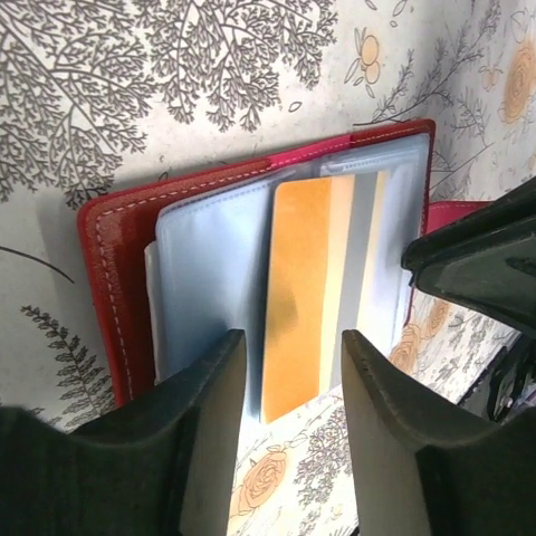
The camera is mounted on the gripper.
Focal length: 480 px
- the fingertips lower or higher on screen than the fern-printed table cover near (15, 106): lower
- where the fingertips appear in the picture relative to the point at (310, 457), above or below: above
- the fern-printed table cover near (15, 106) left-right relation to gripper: left
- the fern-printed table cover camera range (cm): 9
